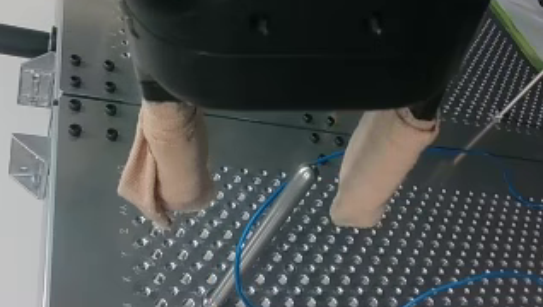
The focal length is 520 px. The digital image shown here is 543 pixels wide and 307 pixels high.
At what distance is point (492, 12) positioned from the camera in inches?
41.66

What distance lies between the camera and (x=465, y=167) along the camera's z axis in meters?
0.638

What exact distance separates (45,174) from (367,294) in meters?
0.286

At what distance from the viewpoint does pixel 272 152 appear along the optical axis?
51.2 centimetres

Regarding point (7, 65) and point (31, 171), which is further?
point (7, 65)

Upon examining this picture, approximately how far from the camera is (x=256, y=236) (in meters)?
0.311

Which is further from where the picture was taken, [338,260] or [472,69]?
[472,69]

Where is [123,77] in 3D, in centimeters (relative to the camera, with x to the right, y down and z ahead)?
(-14.3, -7.4, 49.8)

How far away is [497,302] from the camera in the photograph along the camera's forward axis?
1.644 ft

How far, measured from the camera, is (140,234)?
15.31 inches

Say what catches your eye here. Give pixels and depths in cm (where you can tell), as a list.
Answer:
- blue cable (408, 301)
- post (246, 260): 32.6 cm

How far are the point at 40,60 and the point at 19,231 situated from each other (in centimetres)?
51.5

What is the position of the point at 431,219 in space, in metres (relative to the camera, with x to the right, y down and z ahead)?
(0.165, 0.068, 0.545)

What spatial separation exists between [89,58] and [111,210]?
0.585ft

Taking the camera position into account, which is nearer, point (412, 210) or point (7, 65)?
point (412, 210)

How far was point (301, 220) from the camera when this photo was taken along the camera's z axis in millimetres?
467

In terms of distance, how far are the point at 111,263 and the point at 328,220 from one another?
204 millimetres

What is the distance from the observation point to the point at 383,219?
51.3cm
